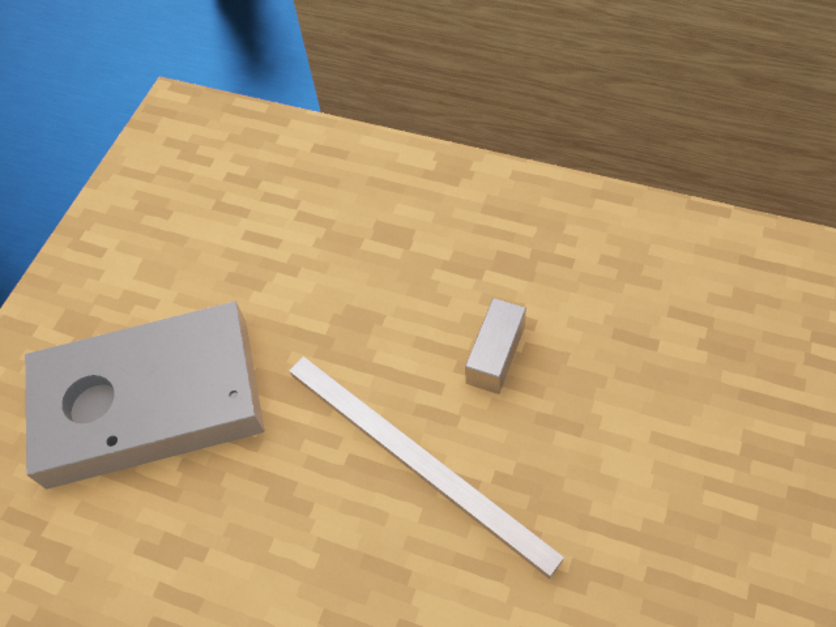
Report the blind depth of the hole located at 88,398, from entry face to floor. 18 mm
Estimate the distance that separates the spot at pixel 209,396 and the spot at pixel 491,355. 224 mm
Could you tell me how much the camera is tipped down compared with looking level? 59°
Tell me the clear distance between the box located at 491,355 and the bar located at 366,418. 67 mm
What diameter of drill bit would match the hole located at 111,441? 9 mm
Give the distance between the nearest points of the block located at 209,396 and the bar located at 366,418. 30 mm
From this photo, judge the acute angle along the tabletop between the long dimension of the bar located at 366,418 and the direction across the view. 40°
